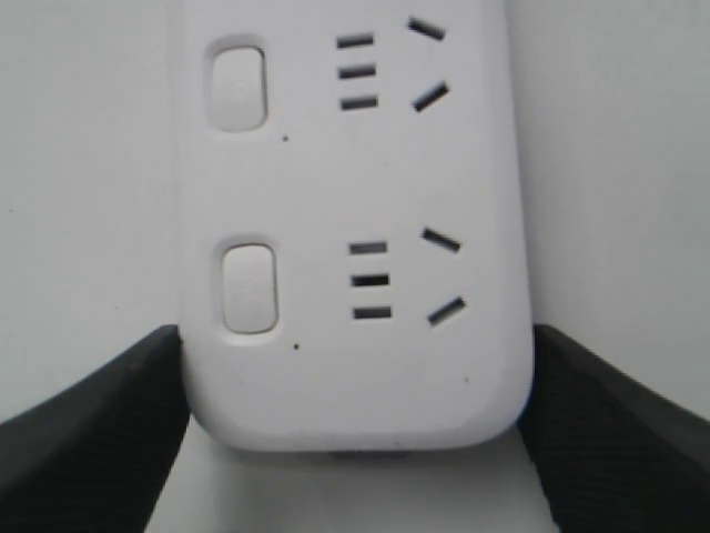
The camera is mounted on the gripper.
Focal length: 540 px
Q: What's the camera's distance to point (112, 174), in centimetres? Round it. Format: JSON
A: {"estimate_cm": 15}
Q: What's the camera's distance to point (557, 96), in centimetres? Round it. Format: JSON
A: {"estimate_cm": 13}
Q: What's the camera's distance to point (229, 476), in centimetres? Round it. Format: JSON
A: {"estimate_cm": 14}
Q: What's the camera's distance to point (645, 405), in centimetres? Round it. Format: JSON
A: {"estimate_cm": 8}
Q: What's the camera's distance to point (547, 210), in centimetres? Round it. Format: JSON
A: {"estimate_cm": 13}
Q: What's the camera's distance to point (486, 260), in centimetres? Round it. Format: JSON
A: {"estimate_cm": 10}
